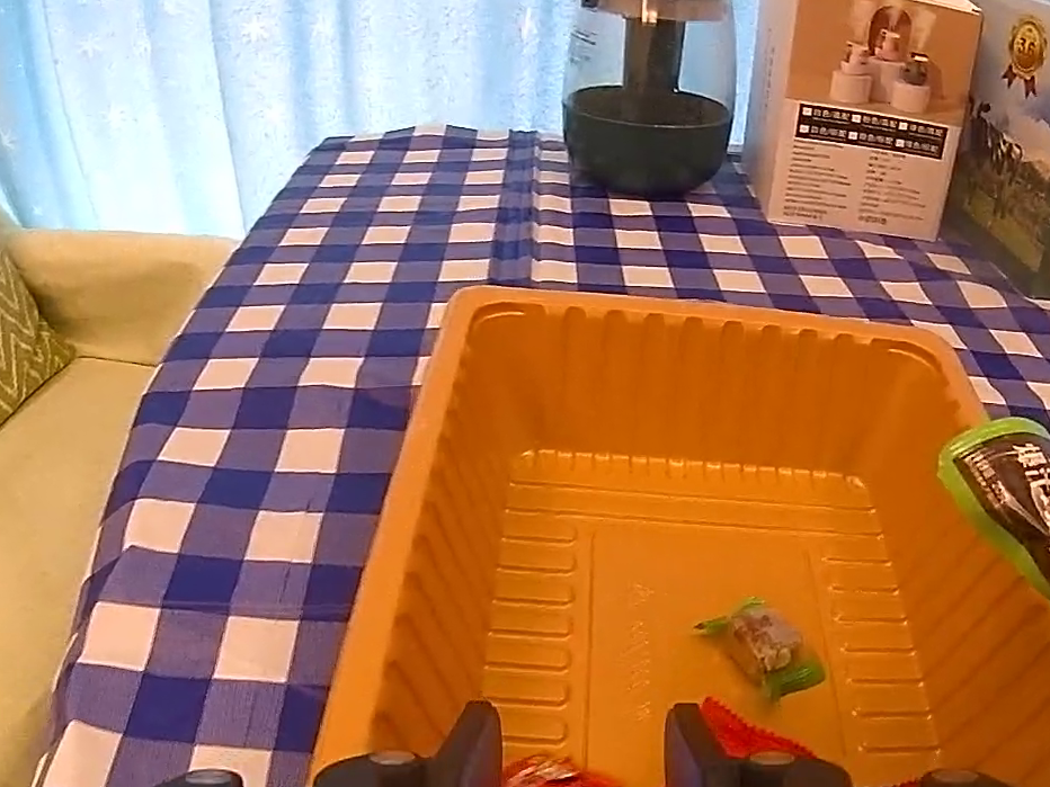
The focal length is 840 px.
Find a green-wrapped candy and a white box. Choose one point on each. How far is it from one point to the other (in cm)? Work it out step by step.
Green-wrapped candy: at (763, 644), depth: about 27.6 cm
White box: at (859, 98), depth: about 50.0 cm
Offset in the image plane: about 35.0 cm
Depth offset = 50.0 - 27.6 = 22.4 cm
Distance = sqrt(offset in the image plane^2 + depth offset^2) = sqrt(35.0^2 + 22.4^2) = 41.6 cm
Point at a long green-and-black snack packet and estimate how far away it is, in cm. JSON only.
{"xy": [1039, 526], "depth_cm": 17.9}
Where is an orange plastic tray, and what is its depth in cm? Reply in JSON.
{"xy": [701, 323], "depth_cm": 33.4}
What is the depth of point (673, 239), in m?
0.530
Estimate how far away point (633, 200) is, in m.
0.574
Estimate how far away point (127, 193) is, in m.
1.009
